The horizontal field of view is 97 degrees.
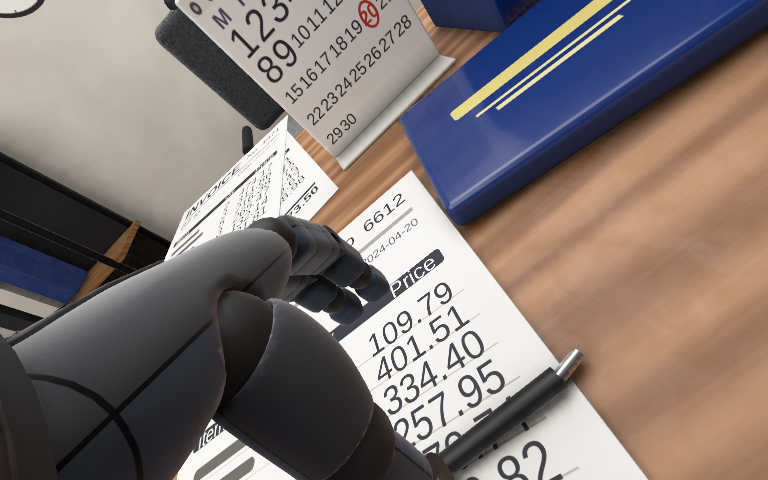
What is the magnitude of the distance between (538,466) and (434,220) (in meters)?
0.243

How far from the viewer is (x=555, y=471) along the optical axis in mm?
205

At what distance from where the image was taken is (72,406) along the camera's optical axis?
0.041m

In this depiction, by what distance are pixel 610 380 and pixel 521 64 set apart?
1.100 feet

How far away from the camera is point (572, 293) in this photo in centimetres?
25.7

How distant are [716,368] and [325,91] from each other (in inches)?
22.27

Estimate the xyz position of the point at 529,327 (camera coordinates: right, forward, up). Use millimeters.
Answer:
(110, 260, -66)

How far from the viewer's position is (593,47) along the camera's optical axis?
0.331m

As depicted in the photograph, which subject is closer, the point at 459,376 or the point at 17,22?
the point at 459,376

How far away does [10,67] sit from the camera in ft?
5.005

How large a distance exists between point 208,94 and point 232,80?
450mm

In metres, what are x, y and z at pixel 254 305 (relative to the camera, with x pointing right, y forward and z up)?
(-0.027, 0.071, -0.014)

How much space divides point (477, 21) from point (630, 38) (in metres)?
0.301

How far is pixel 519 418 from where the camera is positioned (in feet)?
0.724

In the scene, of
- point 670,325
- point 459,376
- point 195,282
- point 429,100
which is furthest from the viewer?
point 429,100

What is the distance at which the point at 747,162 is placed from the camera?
232mm

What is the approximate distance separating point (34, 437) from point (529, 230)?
321mm

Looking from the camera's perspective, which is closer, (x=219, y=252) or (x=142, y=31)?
(x=219, y=252)

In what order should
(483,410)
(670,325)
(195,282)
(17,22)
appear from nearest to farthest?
(195,282)
(670,325)
(483,410)
(17,22)

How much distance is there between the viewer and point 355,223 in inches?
19.18

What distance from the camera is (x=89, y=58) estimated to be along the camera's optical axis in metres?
1.596

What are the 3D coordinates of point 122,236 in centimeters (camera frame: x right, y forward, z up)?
(-142.8, 187.2, 1.9)

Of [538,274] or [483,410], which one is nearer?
[483,410]
